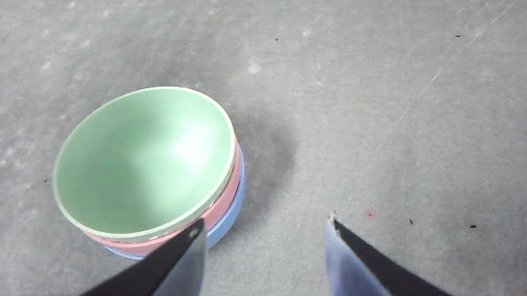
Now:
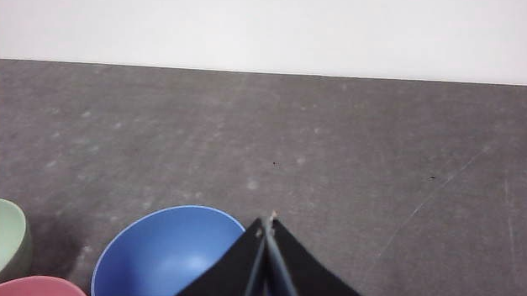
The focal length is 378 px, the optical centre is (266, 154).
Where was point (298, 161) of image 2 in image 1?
[304, 33]
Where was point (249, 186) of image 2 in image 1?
[250, 69]
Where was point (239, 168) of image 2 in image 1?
[239, 50]
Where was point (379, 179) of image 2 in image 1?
[395, 45]
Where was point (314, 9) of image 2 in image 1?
out of view
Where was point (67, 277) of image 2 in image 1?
hidden
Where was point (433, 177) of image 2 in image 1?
[458, 36]
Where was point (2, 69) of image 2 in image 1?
out of view
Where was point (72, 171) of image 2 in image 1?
[68, 71]
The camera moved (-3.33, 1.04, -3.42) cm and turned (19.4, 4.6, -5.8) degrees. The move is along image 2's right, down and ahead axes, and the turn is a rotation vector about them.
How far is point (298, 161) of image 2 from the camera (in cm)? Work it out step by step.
Same point in image 1: (304, 33)
Lens distortion: small
Corrected for the turn = (304, 33) rotated by (-19.4, -4.6, 5.8) degrees = (277, 168)
Parallax in x = 277 - 298 = -21 px
Pixels from centre = 277 - 266 = 11 px
Depth = (focal length * move right - pixels from centre * move ahead) / parallax = (378 * (-3.33) - 11 * (-3.42)) / (-21) = (-1258.74 - (-37.62)) / (-21) = -1221.12 / (-21) = 58.1 cm
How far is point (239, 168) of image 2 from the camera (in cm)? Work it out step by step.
Same point in image 1: (239, 50)
Lens distortion: small
Corrected for the turn = (239, 50) rotated by (-19.4, -4.6, 5.8) degrees = (213, 176)
Parallax in x = 213 - 239 = -26 px
Pixels from centre = 213 - 266 = -53 px
Depth = (focal length * move right - pixels from centre * move ahead) / parallax = (378 * (-3.33) - (-53) * (-3.42)) / (-26) = (-1258.74 - 181.26) / (-26) = -1440 / (-26) = 55.4 cm
